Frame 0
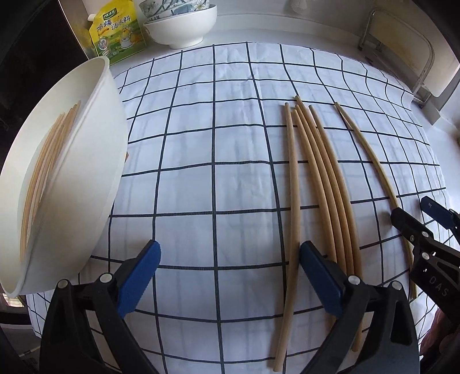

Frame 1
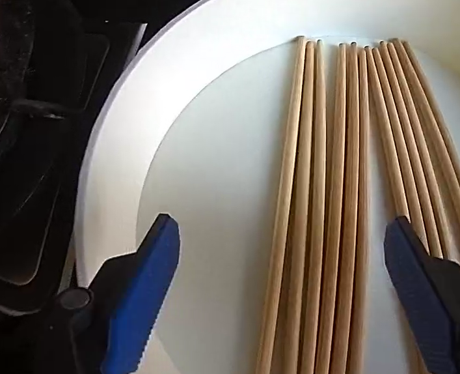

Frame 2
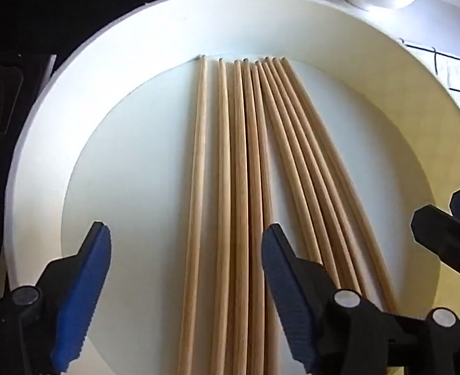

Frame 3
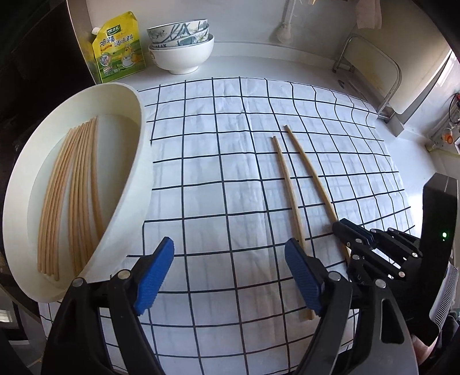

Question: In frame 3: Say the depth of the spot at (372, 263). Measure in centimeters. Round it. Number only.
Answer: 11

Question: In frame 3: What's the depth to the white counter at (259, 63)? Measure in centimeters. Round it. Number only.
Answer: 34

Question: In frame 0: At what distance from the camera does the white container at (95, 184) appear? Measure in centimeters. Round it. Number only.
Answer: 9

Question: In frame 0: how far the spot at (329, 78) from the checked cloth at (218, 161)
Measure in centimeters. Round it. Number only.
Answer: 20

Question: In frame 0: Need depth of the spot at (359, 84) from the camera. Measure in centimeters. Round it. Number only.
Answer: 17

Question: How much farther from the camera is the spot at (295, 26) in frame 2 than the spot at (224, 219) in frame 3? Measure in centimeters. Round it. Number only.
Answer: 5

